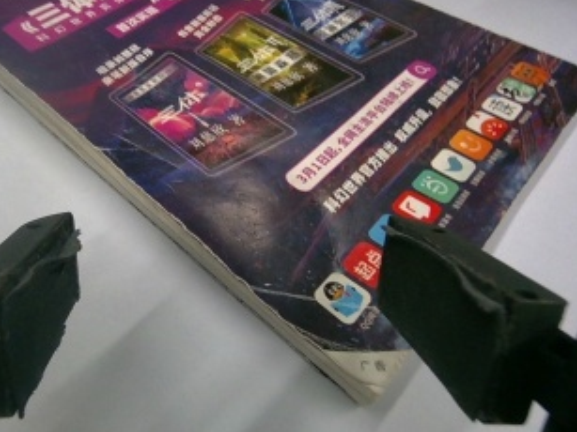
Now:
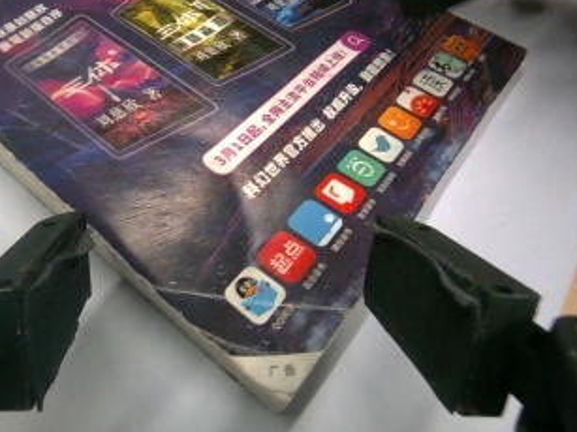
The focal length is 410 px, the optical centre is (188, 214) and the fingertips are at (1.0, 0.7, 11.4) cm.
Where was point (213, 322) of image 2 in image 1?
[306, 320]
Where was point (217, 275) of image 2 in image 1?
[306, 279]
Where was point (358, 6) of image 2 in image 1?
[422, 38]
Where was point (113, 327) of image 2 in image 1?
[210, 323]
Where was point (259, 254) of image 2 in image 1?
[344, 261]
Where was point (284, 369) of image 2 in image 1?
[374, 364]
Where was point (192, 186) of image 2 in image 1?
[278, 201]
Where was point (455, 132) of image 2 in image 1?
[528, 153]
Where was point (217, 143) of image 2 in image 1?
[297, 163]
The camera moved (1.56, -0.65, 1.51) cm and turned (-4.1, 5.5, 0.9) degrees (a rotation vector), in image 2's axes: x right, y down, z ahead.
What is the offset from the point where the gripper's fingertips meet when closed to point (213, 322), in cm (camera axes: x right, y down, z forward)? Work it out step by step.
Match in image 1: (306, 320)
Lens distortion: small
Without the rotation = (306, 320) rotated by (4.1, -5.5, -0.9) degrees = (264, 286)
Parallax in x = 264 - 213 = 51 px
Pixels from centre = 264 - 188 = 76 px
Depth = (focal length * move right - pixels from centre * move ahead) / parallax = (410 * 1.56 - 76 * 1.51) / 51 = (639.6 - 114.76) / 51 = 524.84 / 51 = 10.3 cm
Right of the camera = (x - centre x) * depth / focal length = (213 - 188) * 10.3 / 410 = 0.6 cm
Down from the camera = (y - centre y) * depth / focal length = (322 - 214) * 10.3 / 410 = 2.7 cm
Offset = (right, down, depth) - fingertips = (0.6, 2.7, 10.3) - (1.0, 0.7, 11.4) = (-0.4, 2.0, -1.1) cm
Is that point where the fingertips would close? maybe
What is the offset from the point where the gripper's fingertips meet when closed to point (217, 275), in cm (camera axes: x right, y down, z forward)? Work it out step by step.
Match in image 1: (306, 279)
Lens distortion: small
Without the rotation = (306, 279) rotated by (4.1, -5.5, -0.9) degrees = (264, 247)
Parallax in x = 264 - 217 = 47 px
Pixels from centre = 264 - 188 = 76 px
Depth = (focal length * move right - pixels from centre * move ahead) / parallax = (410 * 1.56 - 76 * 1.51) / 47 = (639.6 - 114.76) / 47 = 524.84 / 47 = 11.2 cm
Right of the camera = (x - centre x) * depth / focal length = (217 - 188) * 11.2 / 410 = 0.8 cm
Down from the camera = (y - centre y) * depth / focal length = (275 - 214) * 11.2 / 410 = 1.7 cm
Offset = (right, down, depth) - fingertips = (0.8, 1.7, 11.2) - (1.0, 0.7, 11.4) = (-0.2, 1.0, -0.2) cm
Is that point where the fingertips would close? yes
